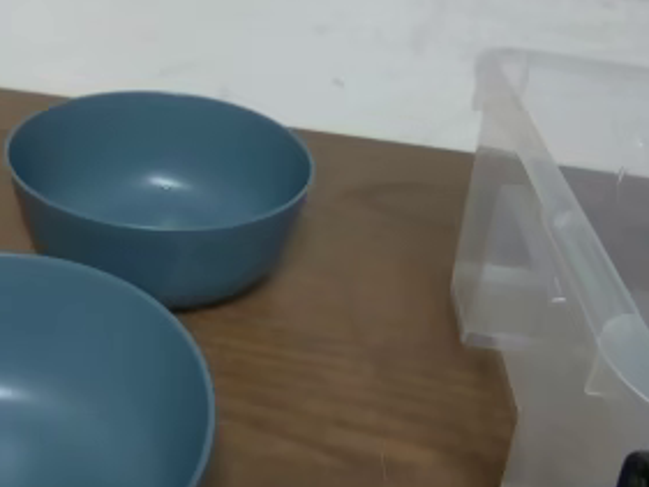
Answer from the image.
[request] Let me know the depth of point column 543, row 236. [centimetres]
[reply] 26.0cm
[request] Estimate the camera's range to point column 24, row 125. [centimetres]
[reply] 39.3cm
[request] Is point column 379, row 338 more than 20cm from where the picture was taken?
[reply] Yep
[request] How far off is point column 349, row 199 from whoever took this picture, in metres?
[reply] 0.523m
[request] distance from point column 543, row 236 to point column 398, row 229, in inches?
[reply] 9.5in
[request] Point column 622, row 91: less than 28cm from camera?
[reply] Nope
